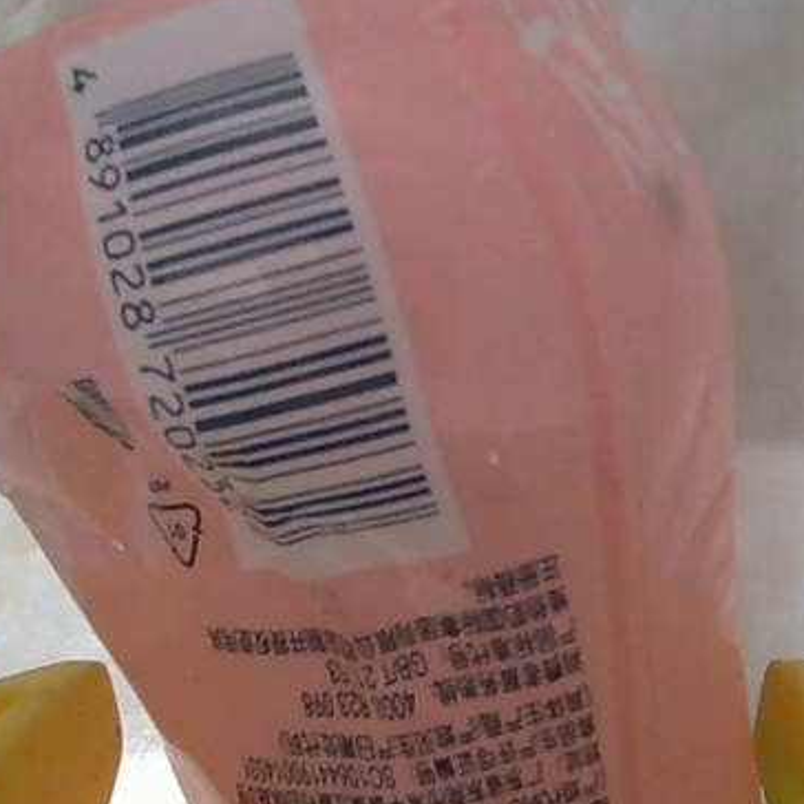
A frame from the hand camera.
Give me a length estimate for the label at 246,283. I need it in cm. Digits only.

3.8

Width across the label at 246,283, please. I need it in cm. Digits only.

1.7

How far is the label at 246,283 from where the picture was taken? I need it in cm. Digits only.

5.2

